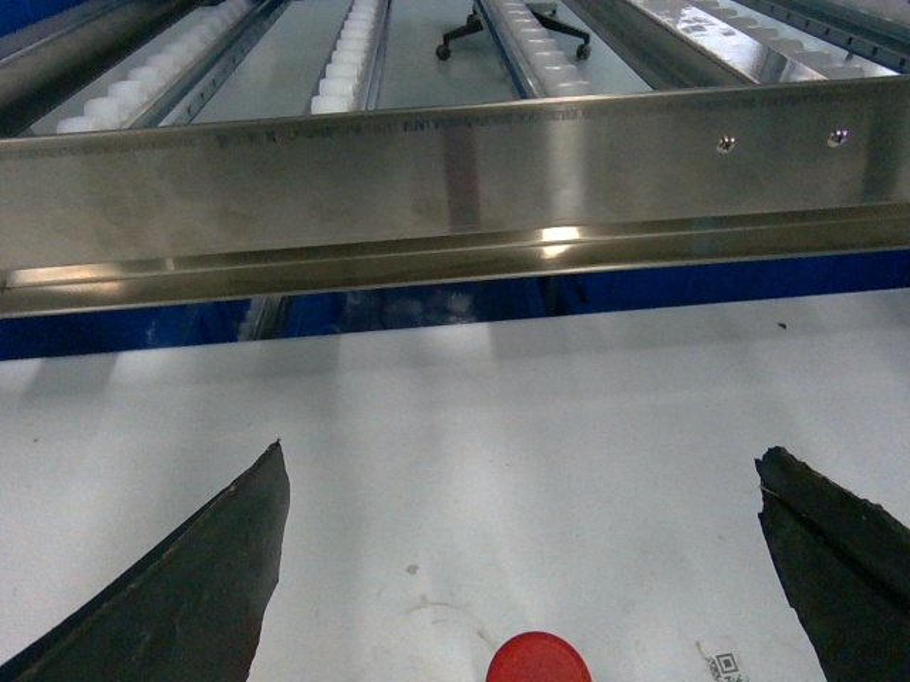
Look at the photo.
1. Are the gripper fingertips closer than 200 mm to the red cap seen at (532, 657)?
yes
